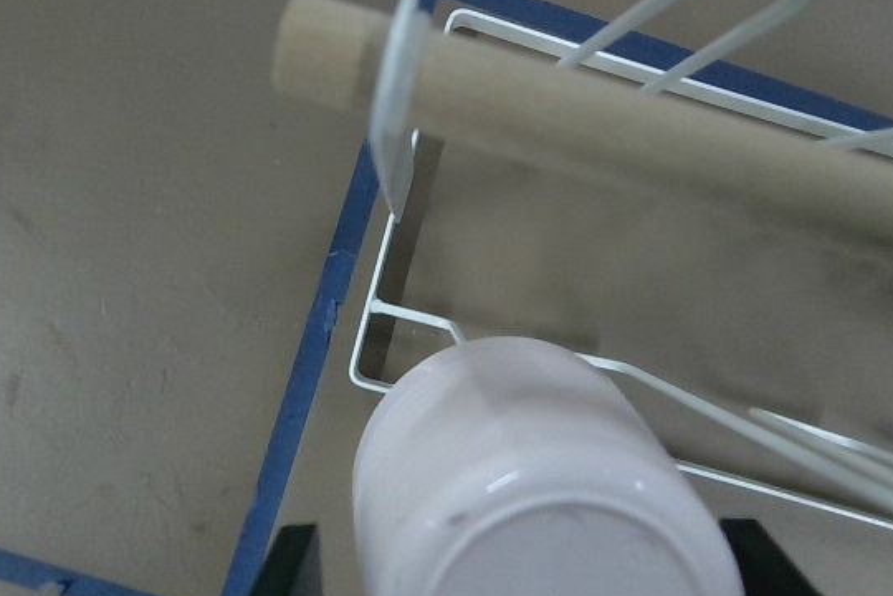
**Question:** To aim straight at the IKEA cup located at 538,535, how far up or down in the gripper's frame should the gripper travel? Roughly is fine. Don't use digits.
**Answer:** Up: twenty-five millimetres

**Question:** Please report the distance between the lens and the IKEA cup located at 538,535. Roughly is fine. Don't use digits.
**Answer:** One hundred twelve millimetres

